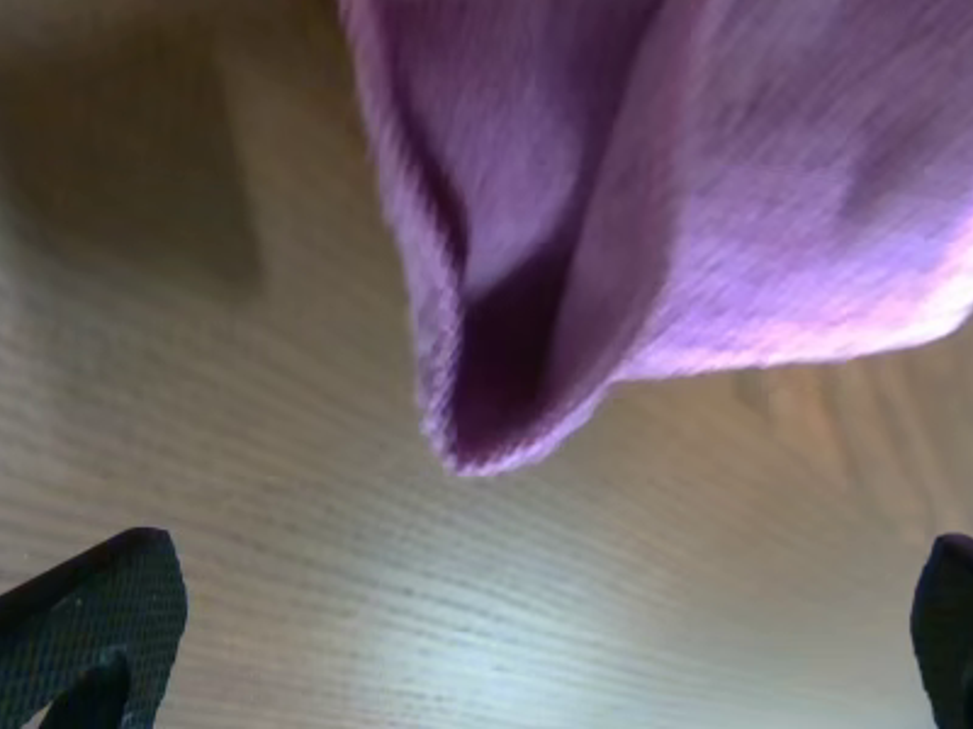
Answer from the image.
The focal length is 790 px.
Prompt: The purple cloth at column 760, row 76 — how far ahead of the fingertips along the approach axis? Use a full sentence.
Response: Depth-wise, along the approach, the purple cloth at column 760, row 76 lies in front of the fingers by 4.0 centimeters.

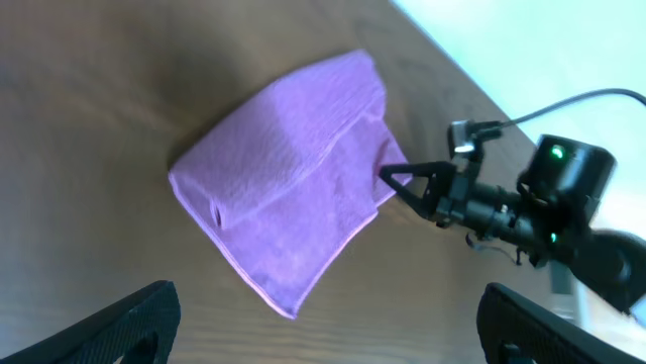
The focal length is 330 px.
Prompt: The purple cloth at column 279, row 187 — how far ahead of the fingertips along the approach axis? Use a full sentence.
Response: Depth-wise, along the approach, the purple cloth at column 279, row 187 lies in front of the fingers by 20.2 centimeters.

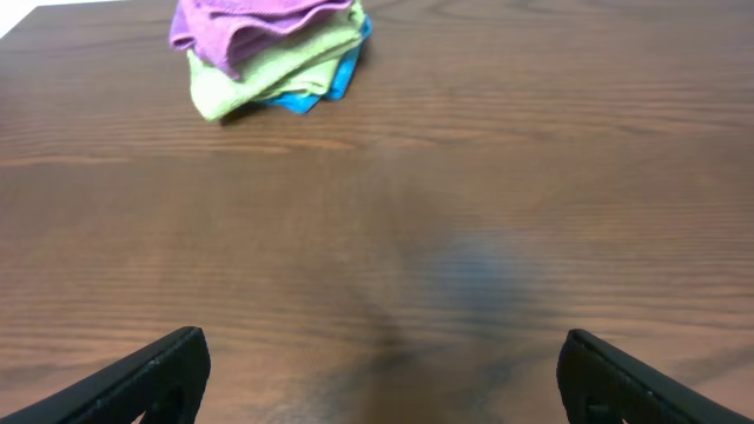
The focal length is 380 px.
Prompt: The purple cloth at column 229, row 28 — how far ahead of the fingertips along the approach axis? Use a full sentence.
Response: Depth-wise, along the approach, the purple cloth at column 229, row 28 lies in front of the fingers by 26.3 centimeters.

